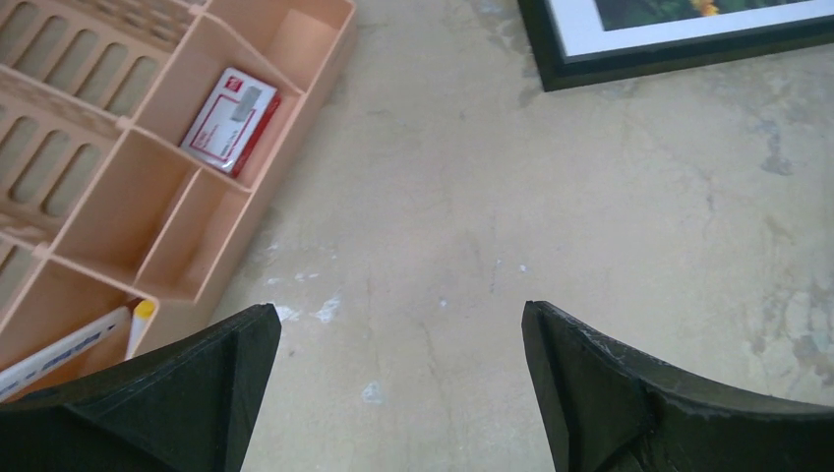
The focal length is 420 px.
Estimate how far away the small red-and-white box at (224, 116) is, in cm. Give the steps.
True span ≈ 4.1 cm
Opposite edges: (204, 104), (258, 136)
Apparent span = √((258 − 204)² + (136 − 104)²) = 63 px
Distance from the camera = focal length × true span ÷ apparent span = 420 × 4.1 ÷ 63 = 27.3 cm
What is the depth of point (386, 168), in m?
0.34
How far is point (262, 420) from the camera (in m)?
0.30
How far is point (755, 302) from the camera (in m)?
0.36
